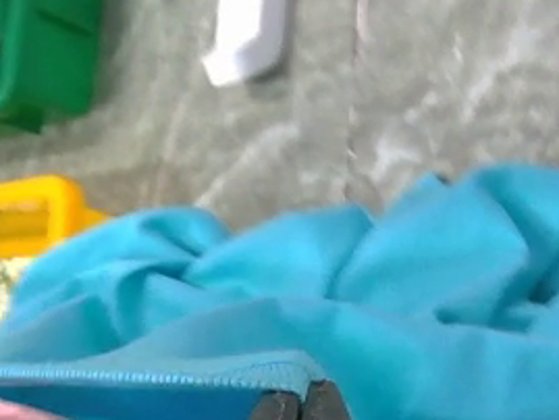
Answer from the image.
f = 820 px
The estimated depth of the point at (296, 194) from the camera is 391 millimeters.
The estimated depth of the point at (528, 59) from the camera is 320 millimeters.
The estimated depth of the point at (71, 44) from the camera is 511 millimeters.
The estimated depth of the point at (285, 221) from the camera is 326 millimeters.
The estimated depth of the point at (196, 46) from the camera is 466 millimeters.
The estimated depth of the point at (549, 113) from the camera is 309 millimeters.
